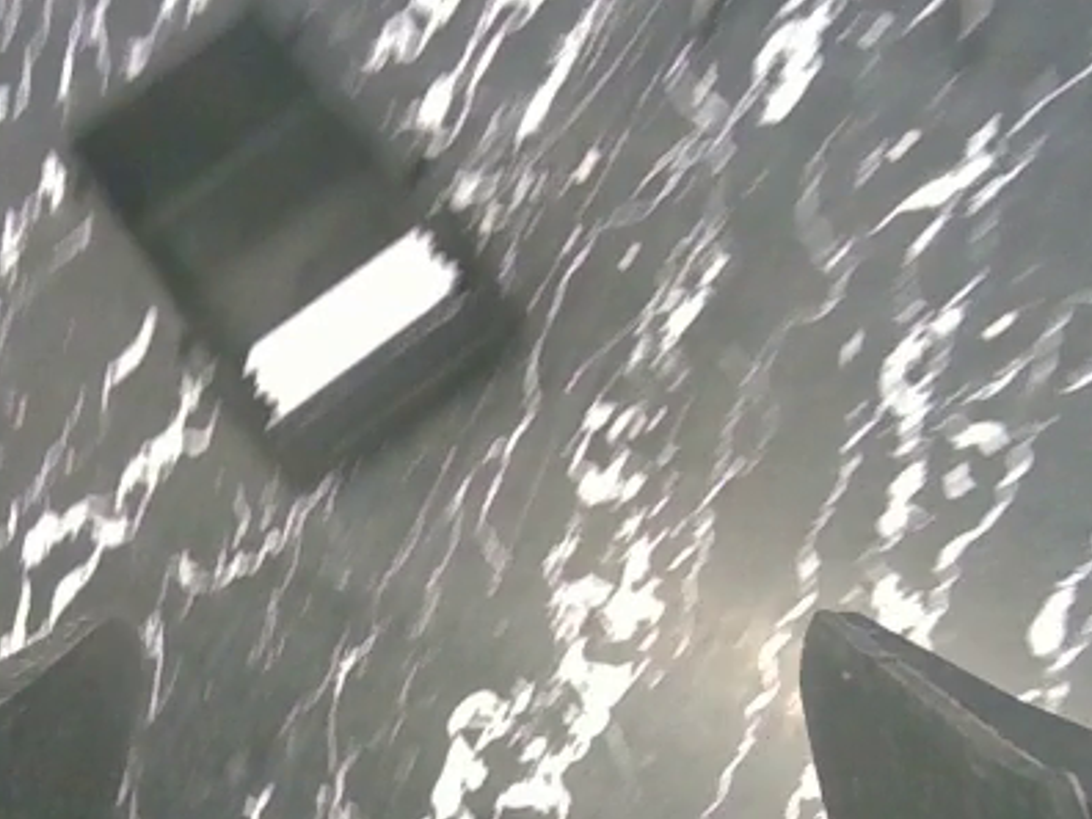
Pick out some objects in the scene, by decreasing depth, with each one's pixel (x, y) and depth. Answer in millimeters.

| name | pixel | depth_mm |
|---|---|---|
| black open tray | [249, 186] | 567 |
| white block | [312, 348] | 479 |

